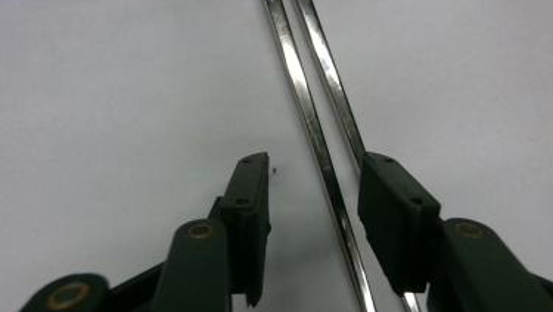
Looking through the camera, the white worktop seen at x=109, y=90 is about 5 inches away.
Measured from the camera, point x=550, y=109 is 5 inches away.
In this image, the depth of point x=364, y=259 is roughly 5 inches.
